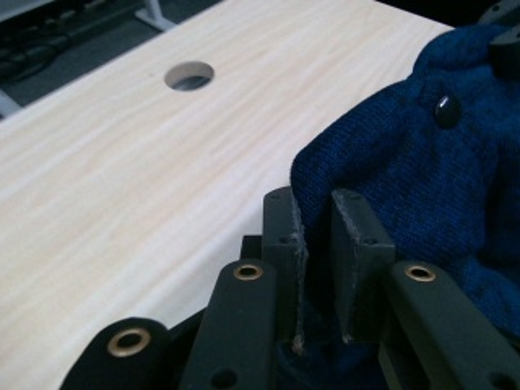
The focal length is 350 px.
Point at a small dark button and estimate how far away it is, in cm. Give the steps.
Location: (447, 112)
Opposite edges: (447, 96), (447, 129)
Size in the image = 129 - 96 = 33 px
True size ≈ 1.0 cm
Distance from the camera = focal length × true size / size in the image = 350 × 1.0 / 33 = 10.6 cm
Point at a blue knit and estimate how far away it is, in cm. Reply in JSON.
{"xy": [390, 187], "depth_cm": 10.1}
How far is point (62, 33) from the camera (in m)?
1.71
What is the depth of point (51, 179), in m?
0.28
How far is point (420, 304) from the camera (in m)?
0.06
